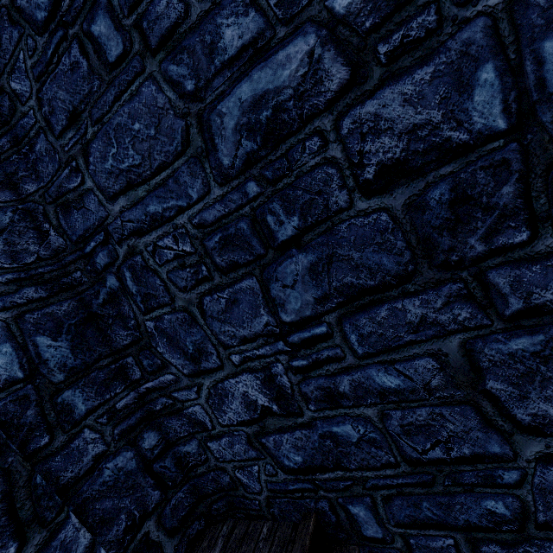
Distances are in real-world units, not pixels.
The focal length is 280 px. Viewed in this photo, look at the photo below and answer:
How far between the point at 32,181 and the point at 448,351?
4.30 m

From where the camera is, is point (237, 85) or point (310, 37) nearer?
point (310, 37)

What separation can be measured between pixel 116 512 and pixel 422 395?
316 centimetres

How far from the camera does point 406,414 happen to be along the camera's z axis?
2.22 metres

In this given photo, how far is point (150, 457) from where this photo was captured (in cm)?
320

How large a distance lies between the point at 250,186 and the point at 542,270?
1965mm

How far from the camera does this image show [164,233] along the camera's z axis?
259 cm

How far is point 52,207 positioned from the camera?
303 cm

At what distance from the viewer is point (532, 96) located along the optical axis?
1.44m

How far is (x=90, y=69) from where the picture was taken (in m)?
2.37

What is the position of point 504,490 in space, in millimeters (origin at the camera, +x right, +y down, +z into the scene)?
(1732, 1627, 2104)

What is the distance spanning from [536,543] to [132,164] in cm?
453

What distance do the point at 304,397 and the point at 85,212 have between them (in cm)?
289

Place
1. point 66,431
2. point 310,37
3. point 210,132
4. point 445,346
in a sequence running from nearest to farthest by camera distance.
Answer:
1. point 310,37
2. point 445,346
3. point 210,132
4. point 66,431

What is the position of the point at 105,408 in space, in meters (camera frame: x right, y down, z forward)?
(-1.88, 1.45, 3.04)

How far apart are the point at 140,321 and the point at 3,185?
205 centimetres

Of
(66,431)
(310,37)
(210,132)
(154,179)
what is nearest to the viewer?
(310,37)

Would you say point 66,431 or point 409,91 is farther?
point 66,431

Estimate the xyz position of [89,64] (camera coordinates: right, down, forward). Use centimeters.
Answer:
(-159, -181, 236)

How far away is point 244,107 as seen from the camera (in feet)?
6.53

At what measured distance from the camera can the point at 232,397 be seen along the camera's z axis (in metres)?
2.89

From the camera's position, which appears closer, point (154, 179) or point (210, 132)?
point (210, 132)

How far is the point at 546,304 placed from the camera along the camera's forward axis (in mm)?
1674
